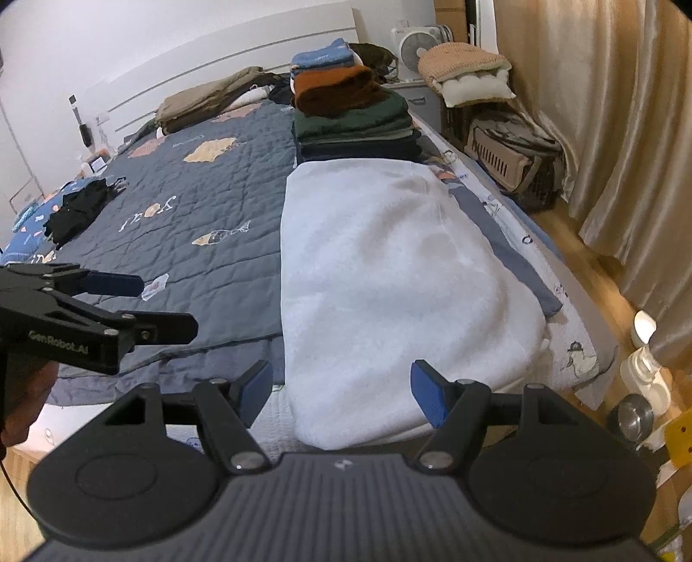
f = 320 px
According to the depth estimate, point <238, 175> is 79 cm from the camera.
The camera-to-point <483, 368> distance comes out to 29 cm.
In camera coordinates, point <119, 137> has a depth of 164 cm.
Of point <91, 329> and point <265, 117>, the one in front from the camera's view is point <91, 329>.
